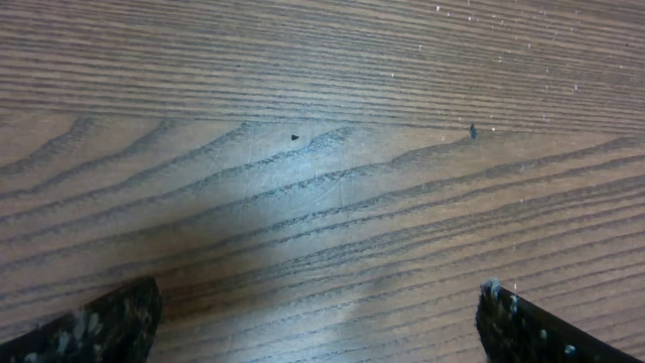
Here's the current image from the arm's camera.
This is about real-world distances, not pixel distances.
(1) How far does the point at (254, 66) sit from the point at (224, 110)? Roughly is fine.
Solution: 1 inch
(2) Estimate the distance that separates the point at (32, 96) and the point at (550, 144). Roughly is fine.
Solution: 10 inches
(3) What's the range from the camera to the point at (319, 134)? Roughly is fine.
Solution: 6 inches
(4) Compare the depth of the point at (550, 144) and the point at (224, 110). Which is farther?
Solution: the point at (550, 144)
